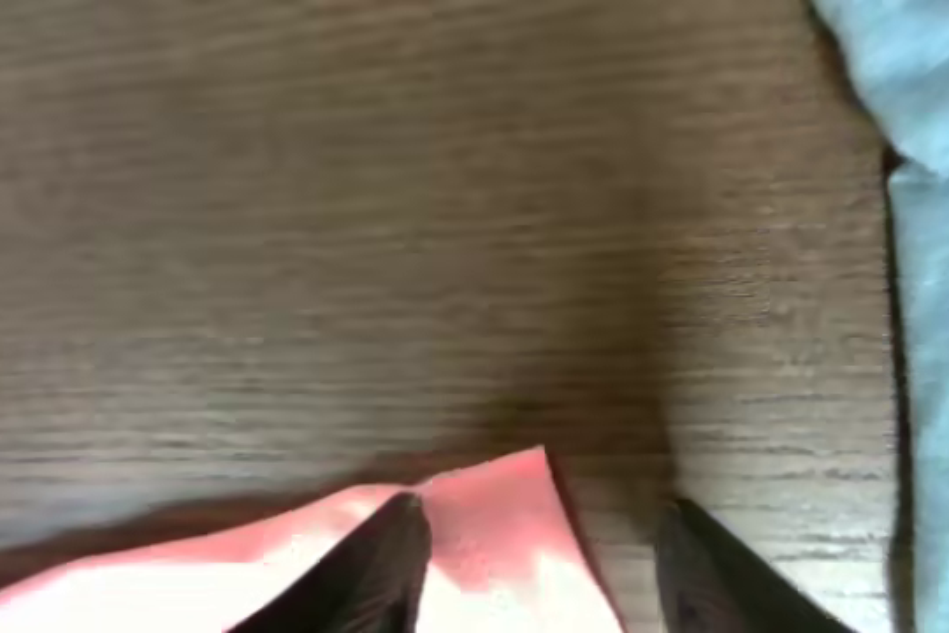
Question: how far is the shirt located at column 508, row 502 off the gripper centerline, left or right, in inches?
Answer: 0.2 inches to the left

